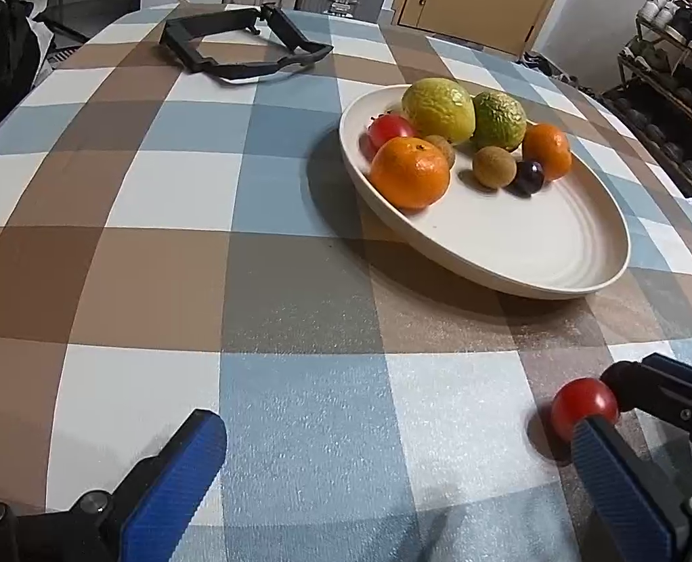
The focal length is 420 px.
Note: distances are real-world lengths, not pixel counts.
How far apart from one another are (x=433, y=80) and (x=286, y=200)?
5.14 inches

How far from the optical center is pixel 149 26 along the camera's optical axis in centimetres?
35.5

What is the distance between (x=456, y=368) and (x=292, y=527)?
0.094 m

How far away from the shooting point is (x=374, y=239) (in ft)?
0.687

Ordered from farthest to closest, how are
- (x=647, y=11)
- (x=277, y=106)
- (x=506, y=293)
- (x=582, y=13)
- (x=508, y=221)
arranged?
(x=582, y=13) → (x=647, y=11) → (x=277, y=106) → (x=508, y=221) → (x=506, y=293)

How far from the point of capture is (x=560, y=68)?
2.045 meters

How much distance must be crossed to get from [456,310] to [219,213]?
125 millimetres

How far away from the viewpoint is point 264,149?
240 mm

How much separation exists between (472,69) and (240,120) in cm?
31.6

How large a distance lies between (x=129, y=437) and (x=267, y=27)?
42.0cm

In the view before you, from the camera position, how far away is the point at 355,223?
0.214 m

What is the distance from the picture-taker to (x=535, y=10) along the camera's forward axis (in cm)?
197.2

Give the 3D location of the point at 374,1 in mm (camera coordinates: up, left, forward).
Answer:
(1146, -81, 1433)

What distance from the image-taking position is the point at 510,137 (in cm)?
25.8

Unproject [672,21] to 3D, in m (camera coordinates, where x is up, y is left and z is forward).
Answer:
(1.037, -1.205, 0.994)

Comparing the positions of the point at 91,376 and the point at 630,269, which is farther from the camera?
the point at 630,269

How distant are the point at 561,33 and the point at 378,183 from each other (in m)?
2.640

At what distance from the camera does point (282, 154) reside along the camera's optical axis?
0.240 meters

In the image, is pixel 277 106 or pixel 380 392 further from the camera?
pixel 277 106

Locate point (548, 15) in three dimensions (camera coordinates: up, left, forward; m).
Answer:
(1.678, -1.192, 1.977)

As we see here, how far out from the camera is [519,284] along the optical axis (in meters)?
0.171

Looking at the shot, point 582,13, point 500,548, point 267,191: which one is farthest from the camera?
point 582,13

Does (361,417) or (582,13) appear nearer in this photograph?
(361,417)
